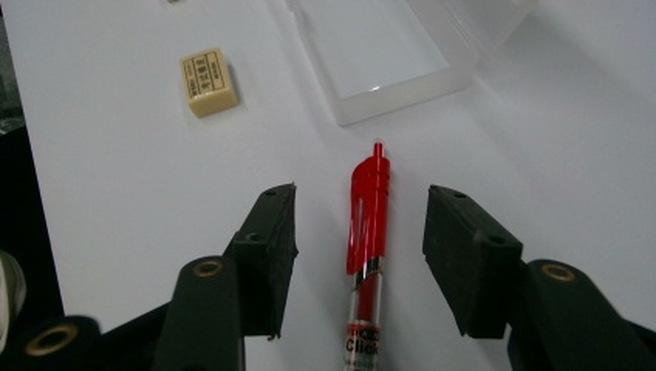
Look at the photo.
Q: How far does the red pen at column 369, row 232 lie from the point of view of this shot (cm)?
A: 13.1 centimeters
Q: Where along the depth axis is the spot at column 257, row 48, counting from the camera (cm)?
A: 19.2 centimeters
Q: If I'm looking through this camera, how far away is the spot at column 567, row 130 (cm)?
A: 15.3 centimeters
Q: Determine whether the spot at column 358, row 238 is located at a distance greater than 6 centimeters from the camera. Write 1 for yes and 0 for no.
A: 1
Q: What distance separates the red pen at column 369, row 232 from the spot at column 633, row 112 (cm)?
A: 13.8 centimeters
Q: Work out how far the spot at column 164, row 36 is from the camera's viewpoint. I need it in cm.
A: 20.4 centimeters
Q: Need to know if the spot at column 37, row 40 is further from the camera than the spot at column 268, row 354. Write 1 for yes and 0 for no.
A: 1
